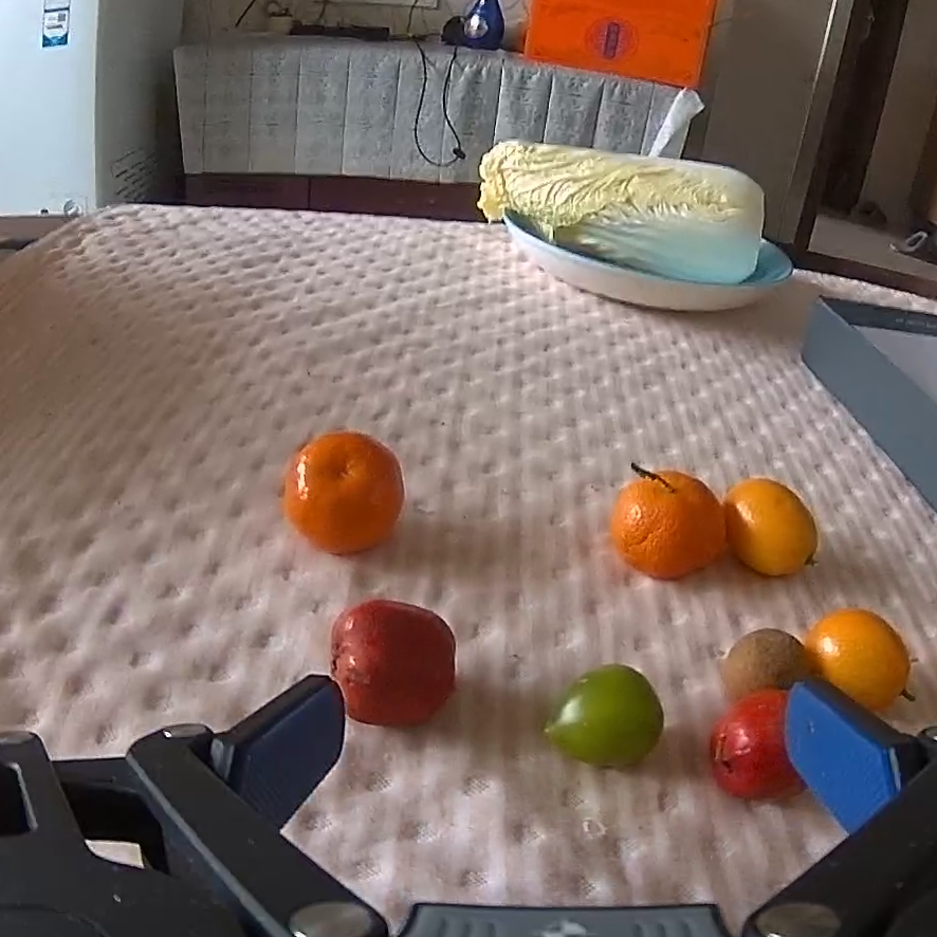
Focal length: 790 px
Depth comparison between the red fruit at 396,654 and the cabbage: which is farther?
cabbage
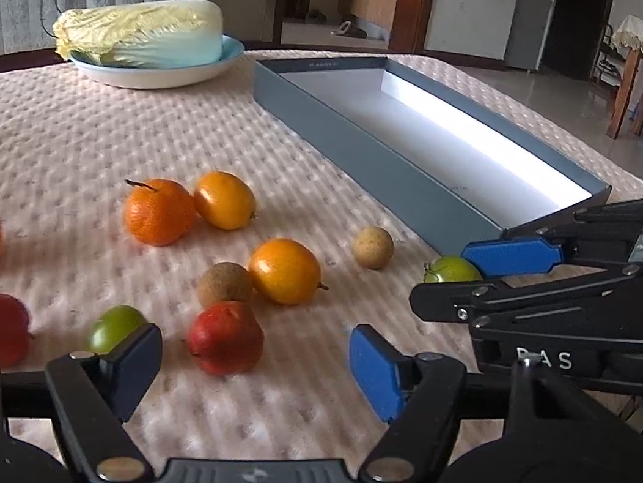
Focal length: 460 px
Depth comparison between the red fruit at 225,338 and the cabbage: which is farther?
cabbage
